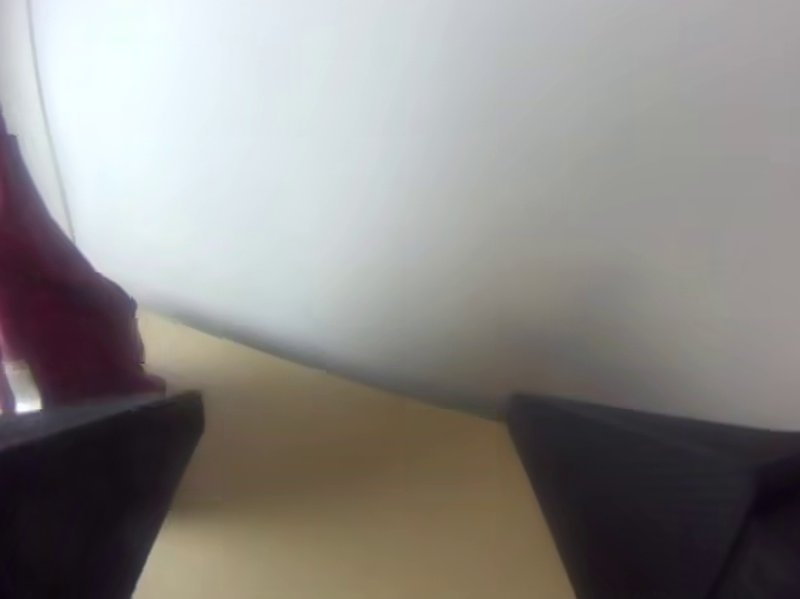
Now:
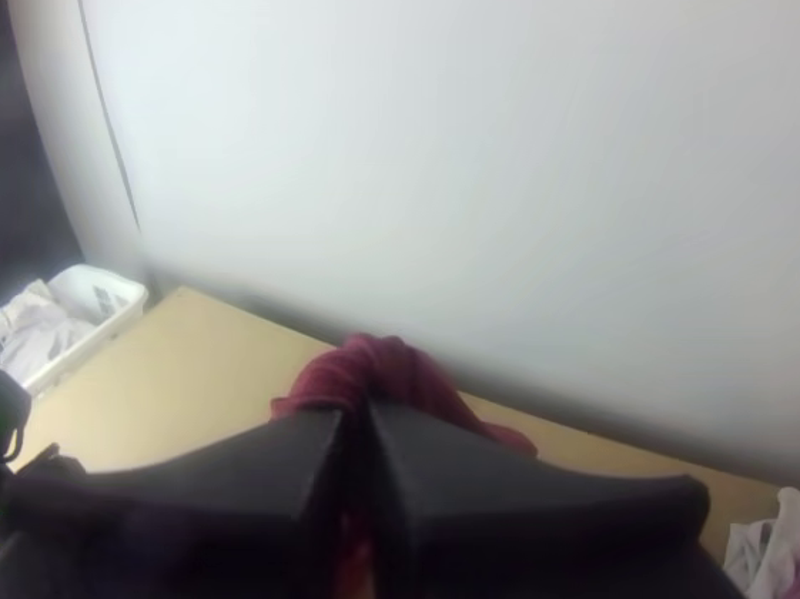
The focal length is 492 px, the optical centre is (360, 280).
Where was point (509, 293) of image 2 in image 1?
[427, 287]
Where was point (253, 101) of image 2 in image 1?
[181, 110]
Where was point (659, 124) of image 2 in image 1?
[563, 101]
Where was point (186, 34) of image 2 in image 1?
[123, 48]
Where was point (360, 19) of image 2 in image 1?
[278, 23]
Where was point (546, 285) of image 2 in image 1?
[463, 276]
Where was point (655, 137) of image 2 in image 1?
[559, 114]
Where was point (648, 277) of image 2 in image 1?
[565, 259]
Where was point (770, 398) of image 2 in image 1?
[710, 380]
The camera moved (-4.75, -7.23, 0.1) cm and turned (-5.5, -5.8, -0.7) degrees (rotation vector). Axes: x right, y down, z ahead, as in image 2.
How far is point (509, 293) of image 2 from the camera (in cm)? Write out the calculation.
Match in image 1: (427, 287)
Lens distortion: small
With the camera's turn undone = (427, 287) rotated by (5.5, 5.8, 0.7) degrees = (479, 240)
Disparity in y = 240 - 293 = -53 px
Pixels from centre = 240 - 280 = -40 px
Depth = (focal length * move down - pixels from centre * move ahead) / disparity = (492 * (-7.23) - (-40) * 0.1) / (-53) = (-3557.16 - (-4)) / (-53) = -3553.16 / (-53) = 67.0 cm
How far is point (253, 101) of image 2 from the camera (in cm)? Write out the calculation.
Match in image 1: (181, 110)
Lens distortion: too large to triangulate
Depth by eye ≈ 75.2 cm
